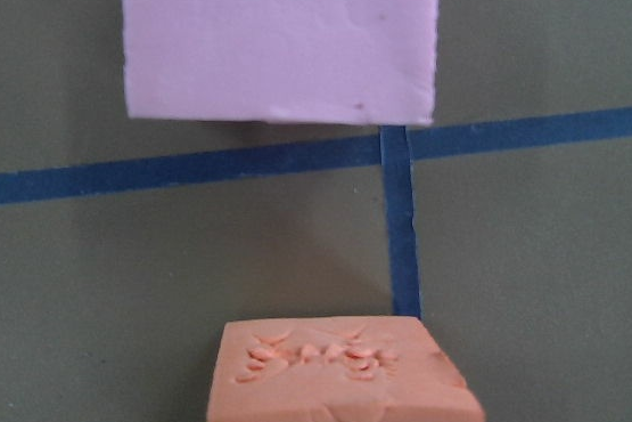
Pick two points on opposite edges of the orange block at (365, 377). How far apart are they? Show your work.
Actual size ~ 6.0 cm
Edges: (213, 377), (462, 377)
Size in pixels = 462 - 213 = 249 px
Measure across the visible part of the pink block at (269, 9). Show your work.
Actual size ~ 6.1 cm
Edges: (123, 9), (437, 9)
Size in pixels = 437 - 123 = 314 px
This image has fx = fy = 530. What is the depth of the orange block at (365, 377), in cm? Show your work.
Distance = focal length * actual size / size in pixels = 530 * 6.0 / 249 = 12.8 cm
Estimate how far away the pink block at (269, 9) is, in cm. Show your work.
Distance = focal length * actual size / size in pixels = 530 * 6.1 / 314 = 10.3 cm
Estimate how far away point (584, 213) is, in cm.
17.7
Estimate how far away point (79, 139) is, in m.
0.161
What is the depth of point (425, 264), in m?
0.175
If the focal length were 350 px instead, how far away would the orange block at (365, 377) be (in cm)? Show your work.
Distance = focal length * actual size / size in pixels = 350 * 6.0 / 249 = 8.4 cm
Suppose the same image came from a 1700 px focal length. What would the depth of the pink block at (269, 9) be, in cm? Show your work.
Distance = focal length * actual size / size in pixels = 1700 * 6.1 / 314 = 33.0 cm
